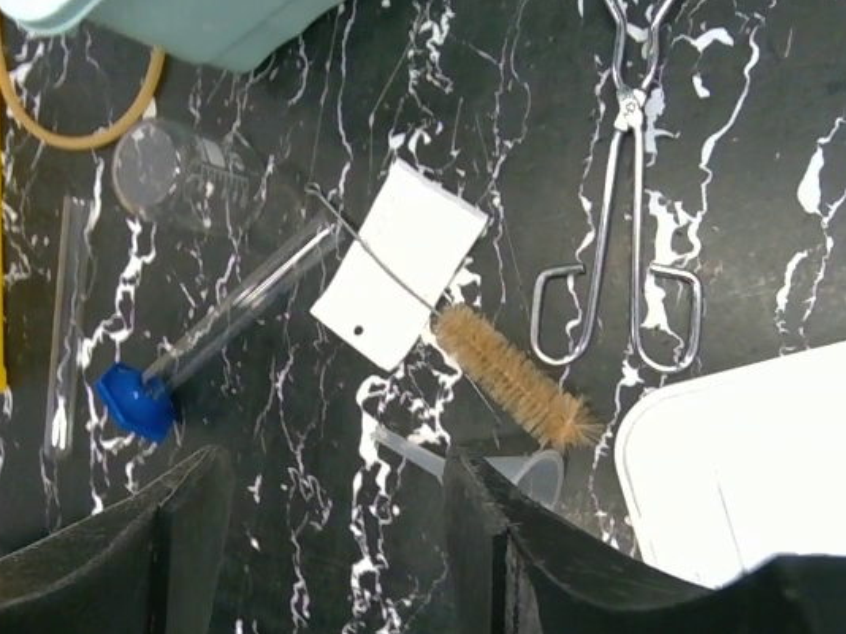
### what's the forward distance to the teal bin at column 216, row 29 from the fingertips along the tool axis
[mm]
271

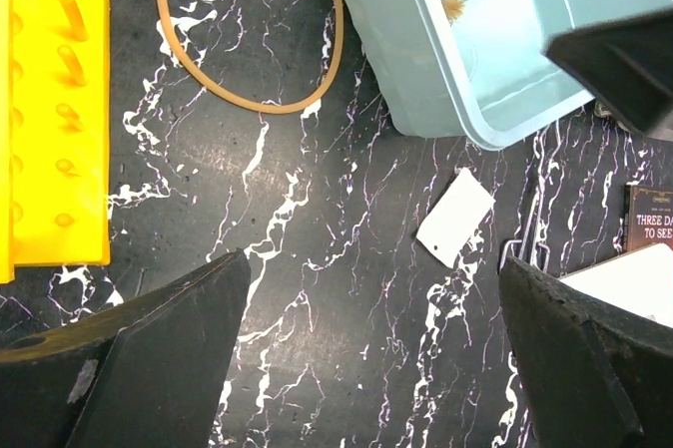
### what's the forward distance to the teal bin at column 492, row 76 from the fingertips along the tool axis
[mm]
347

